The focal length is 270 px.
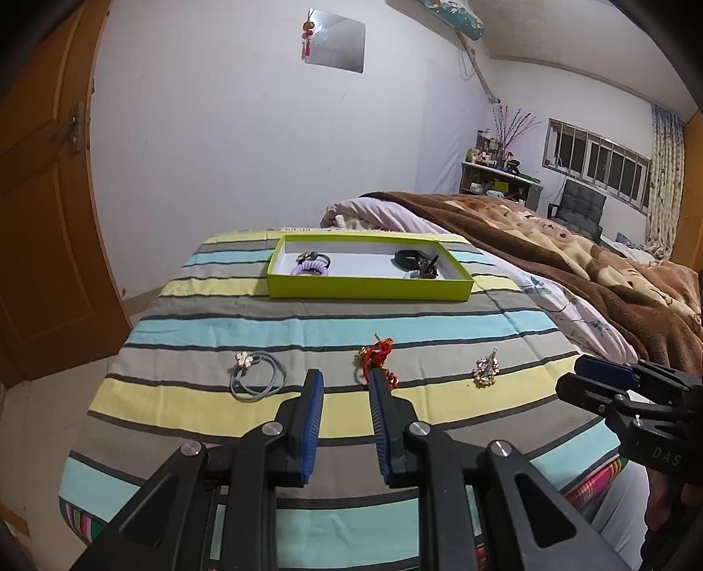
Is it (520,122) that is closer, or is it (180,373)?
(180,373)

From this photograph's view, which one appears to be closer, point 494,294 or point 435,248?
point 494,294

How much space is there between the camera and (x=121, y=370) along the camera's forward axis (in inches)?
8.21

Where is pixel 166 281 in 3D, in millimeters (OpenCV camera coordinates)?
(-943, -131, 1163)

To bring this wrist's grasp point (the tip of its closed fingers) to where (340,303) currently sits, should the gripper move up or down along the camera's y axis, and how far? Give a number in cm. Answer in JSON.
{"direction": "up", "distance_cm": 3.9}

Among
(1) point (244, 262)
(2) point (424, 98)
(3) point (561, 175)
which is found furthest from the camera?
(3) point (561, 175)

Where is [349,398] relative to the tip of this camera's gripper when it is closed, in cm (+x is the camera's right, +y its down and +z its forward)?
(0.0, 4.4, 9.4)

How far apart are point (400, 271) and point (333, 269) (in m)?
0.107

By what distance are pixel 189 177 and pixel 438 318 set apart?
1.249 meters

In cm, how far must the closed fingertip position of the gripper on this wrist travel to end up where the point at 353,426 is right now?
9.3

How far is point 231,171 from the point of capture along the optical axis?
1.114 m

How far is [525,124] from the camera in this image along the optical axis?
1782mm

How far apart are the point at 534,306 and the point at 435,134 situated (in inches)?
79.72

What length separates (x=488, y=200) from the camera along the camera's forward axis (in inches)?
49.37

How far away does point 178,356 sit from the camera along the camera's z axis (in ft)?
0.788

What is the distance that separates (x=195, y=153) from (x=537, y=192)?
2.719m

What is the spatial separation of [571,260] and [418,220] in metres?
0.537

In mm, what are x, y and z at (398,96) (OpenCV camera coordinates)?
(336, -1429, 1403)

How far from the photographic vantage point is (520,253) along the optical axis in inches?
27.60

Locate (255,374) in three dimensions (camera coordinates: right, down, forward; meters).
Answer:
(-0.087, 0.063, 0.237)

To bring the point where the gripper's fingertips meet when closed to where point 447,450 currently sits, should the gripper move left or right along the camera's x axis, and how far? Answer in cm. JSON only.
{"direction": "right", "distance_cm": 2.9}

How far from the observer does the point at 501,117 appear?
1.927 m

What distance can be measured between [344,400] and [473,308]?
236 mm

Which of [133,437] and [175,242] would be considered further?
[175,242]

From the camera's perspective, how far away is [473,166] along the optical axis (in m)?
2.147

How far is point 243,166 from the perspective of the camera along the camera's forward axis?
1.135 metres

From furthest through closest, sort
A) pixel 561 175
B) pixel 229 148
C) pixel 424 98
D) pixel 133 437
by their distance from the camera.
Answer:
pixel 561 175
pixel 424 98
pixel 229 148
pixel 133 437
